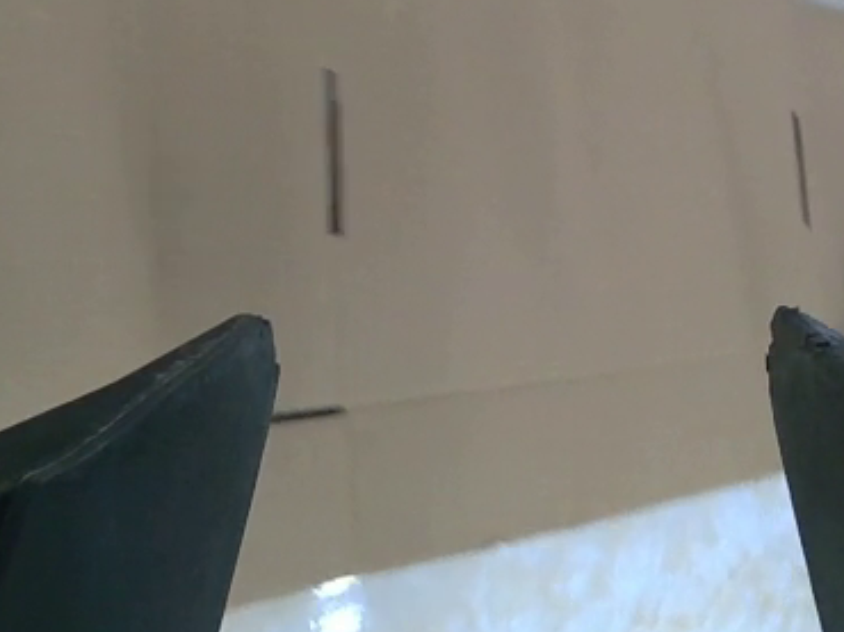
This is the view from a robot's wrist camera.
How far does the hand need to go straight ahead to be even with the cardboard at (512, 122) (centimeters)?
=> 19.2 cm
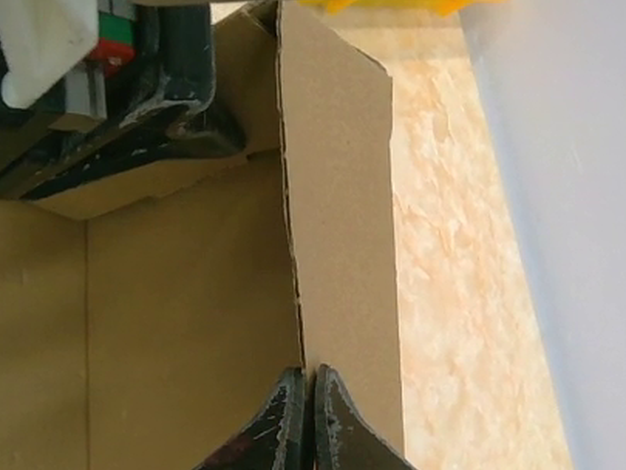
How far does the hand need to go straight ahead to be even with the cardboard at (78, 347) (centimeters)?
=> 9.2 cm
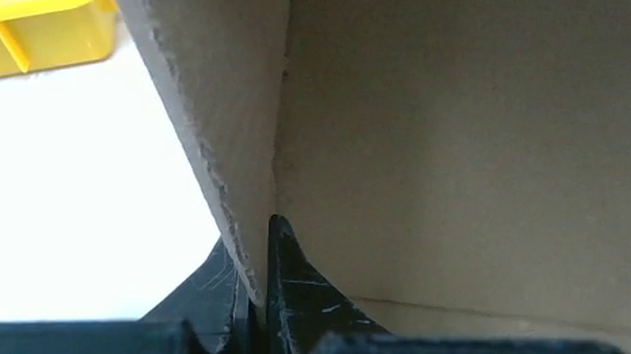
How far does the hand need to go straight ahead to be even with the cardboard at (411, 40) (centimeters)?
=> 3.1 cm
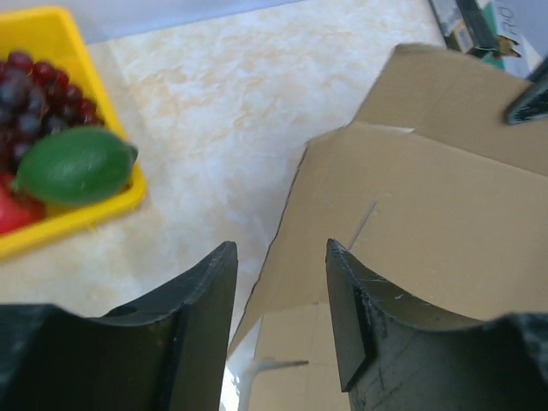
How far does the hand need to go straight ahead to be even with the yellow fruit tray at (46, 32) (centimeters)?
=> 29.5 cm
